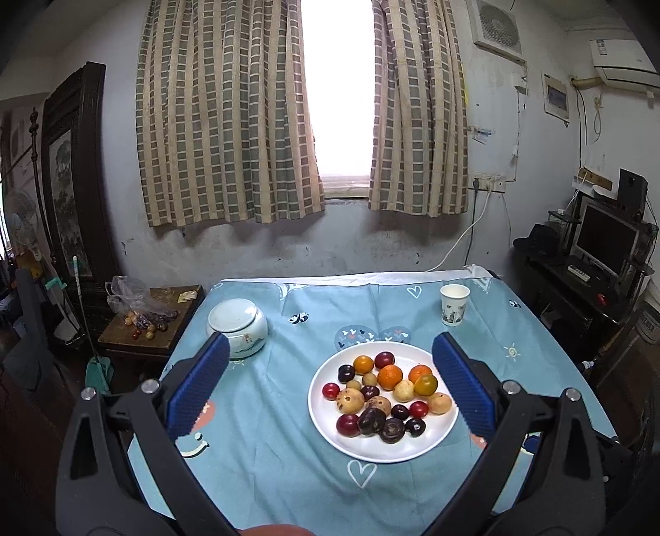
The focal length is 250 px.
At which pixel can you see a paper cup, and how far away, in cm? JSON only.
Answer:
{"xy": [455, 305], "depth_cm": 51.1}

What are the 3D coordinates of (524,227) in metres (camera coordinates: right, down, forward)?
(1.118, -0.194, 1.136)

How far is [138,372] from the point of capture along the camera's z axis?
0.88 metres

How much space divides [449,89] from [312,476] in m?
1.19

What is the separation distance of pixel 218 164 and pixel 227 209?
21.8 centimetres

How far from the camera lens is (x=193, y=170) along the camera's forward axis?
95.7 centimetres

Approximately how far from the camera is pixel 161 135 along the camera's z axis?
857mm

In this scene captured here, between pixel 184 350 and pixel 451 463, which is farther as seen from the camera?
pixel 184 350

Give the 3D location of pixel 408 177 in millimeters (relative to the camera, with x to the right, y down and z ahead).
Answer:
(304, -326, 921)

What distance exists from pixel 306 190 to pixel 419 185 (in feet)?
1.49

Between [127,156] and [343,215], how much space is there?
1.19 metres

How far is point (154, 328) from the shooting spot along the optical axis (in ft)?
2.91

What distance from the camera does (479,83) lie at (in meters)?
0.83

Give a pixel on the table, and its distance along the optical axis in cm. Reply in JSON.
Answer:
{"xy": [288, 473], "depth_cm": 26.6}

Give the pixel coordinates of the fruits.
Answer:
[381,396]

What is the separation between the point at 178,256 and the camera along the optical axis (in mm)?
1175

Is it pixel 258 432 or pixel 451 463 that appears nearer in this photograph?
pixel 451 463

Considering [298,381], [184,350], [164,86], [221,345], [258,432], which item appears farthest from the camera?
[164,86]

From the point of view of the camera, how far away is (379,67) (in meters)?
0.75

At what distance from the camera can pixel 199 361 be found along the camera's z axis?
8.1 centimetres
